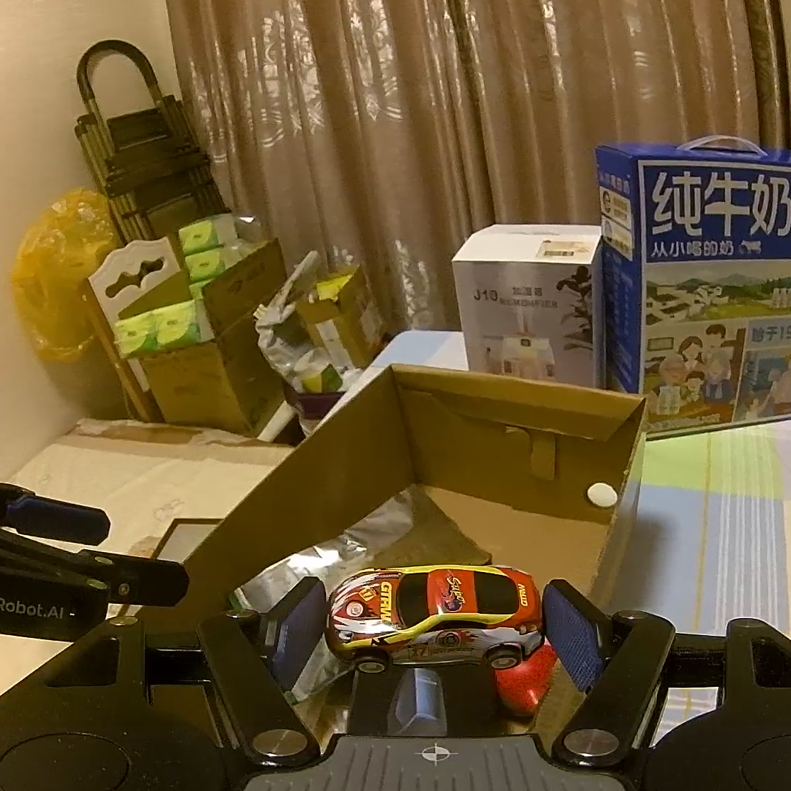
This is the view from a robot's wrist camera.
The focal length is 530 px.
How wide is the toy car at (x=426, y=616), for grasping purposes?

~2.5 centimeters

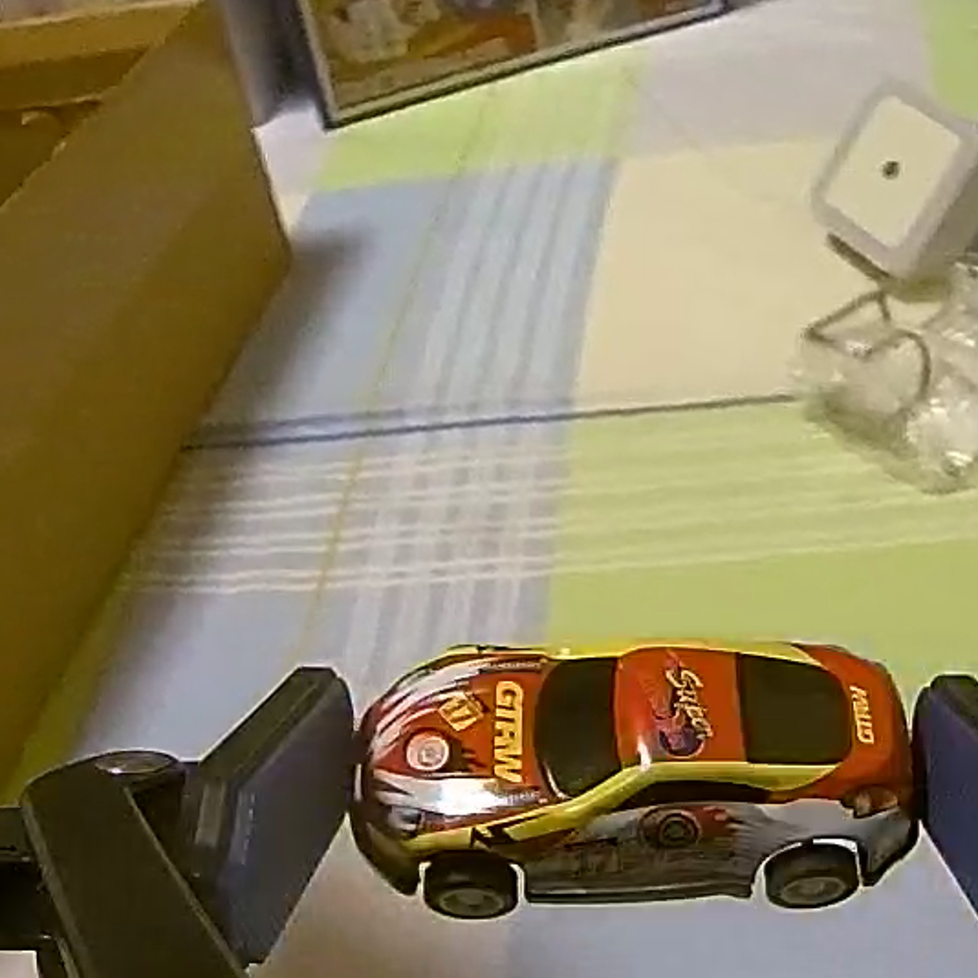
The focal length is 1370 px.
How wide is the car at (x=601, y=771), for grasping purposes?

~2.5 centimeters

